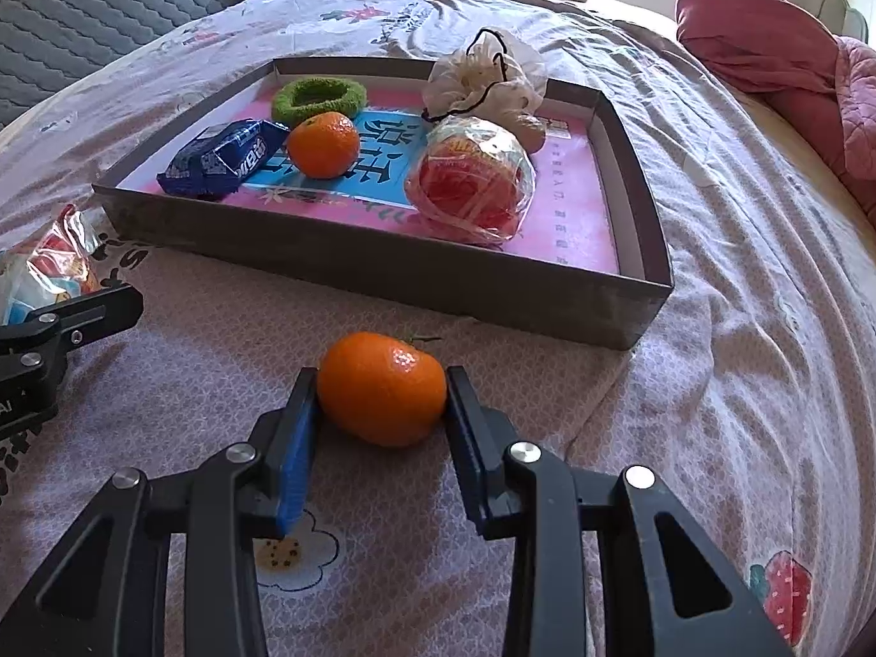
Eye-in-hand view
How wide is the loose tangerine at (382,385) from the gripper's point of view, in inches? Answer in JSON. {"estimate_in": 1.5}
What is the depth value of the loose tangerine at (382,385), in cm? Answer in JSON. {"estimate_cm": 9.9}
